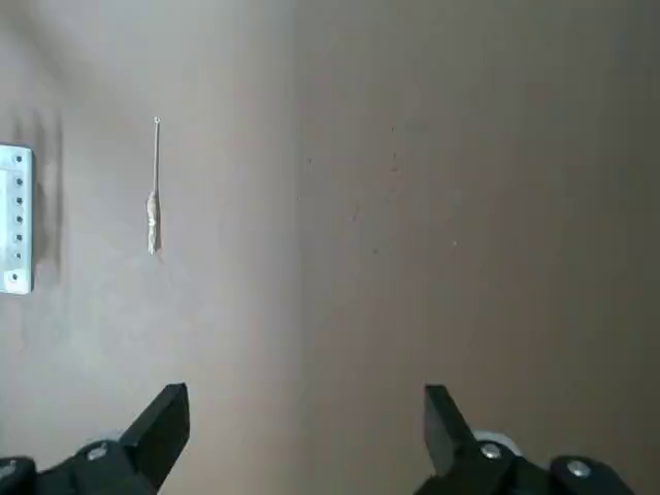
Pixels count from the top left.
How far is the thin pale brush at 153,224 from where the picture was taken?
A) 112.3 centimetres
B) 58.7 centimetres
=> B)
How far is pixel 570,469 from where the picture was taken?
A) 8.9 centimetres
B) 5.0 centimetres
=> A)
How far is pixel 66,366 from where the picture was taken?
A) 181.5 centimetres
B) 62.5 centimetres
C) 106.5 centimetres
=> B)
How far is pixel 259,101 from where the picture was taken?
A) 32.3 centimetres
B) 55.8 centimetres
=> B)
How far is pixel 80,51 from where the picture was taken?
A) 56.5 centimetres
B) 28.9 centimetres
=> A)
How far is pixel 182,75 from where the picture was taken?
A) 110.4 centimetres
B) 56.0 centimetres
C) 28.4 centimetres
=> B)
